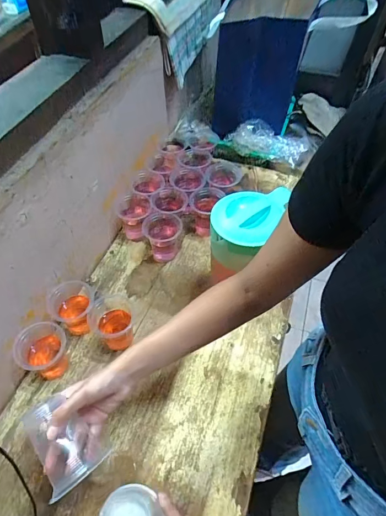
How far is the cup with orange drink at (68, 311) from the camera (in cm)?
67.1
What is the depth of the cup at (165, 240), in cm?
77.8
